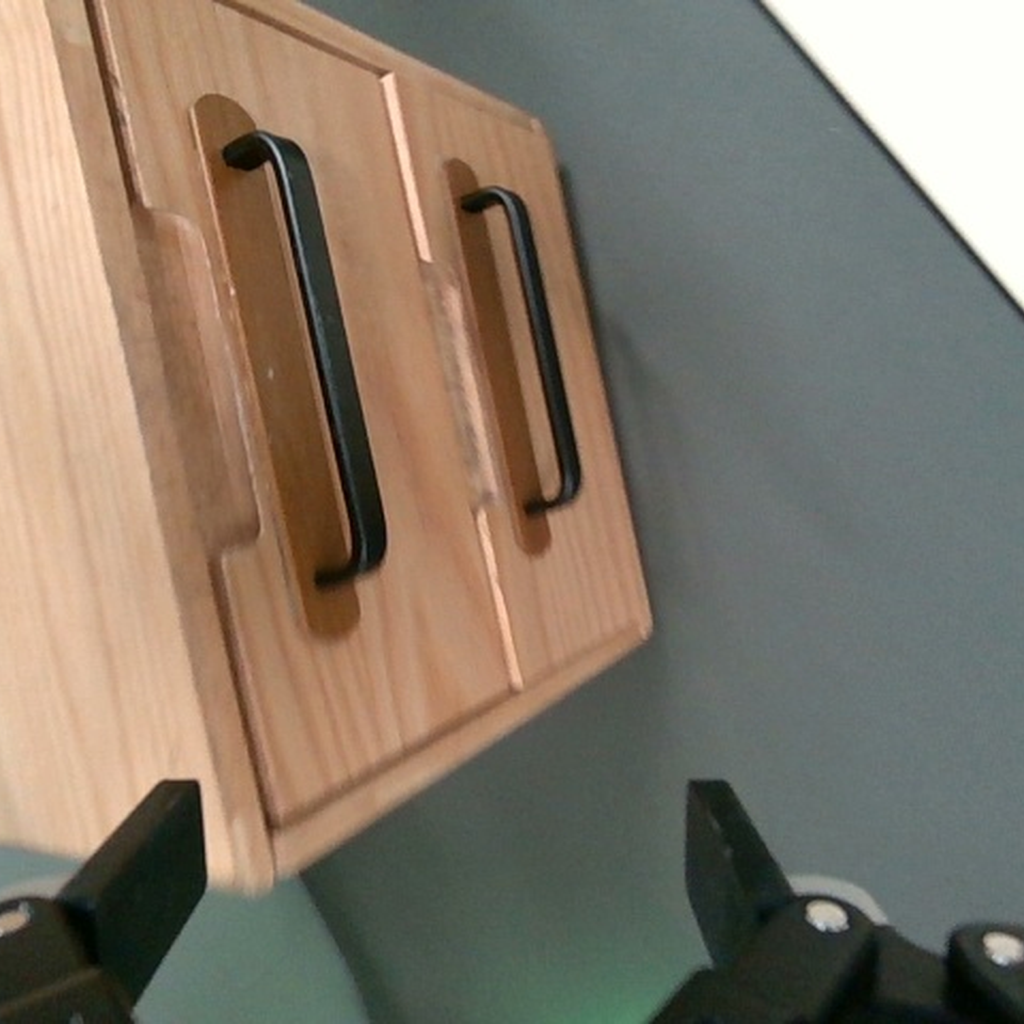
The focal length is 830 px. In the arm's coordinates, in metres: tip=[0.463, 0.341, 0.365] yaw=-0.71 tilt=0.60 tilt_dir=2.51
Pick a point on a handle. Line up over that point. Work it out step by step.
Handle: at (257, 148)
Going straight down, the gripper lands at: (848, 505)
Offset right in the image ~ -0.149 m
Offset up in the image ~ 0.158 m
Image right, in the arm's axes = (cos(yaw), sin(yaw)) = (cos(-0.71), sin(-0.71)) = (0.758, -0.652)
Image up, in the arm's axes = (-sin(yaw), cos(yaw)) = (0.652, 0.758)
Move = offset right * image right + offset up * image up = -0.149 * (0.758, -0.652) + 0.158 * (0.652, 0.758) = (-0.010, 0.217) m
New position = tip + move = (0.463, 0.341) + (-0.010, 0.217) = (0.453, 0.558) m
Length of the move = sqrt((-0.010)**2 + 0.217**2) = 0.217 m
Already lined up (within 0.02 m)? 0.217 >= 0.02, so no
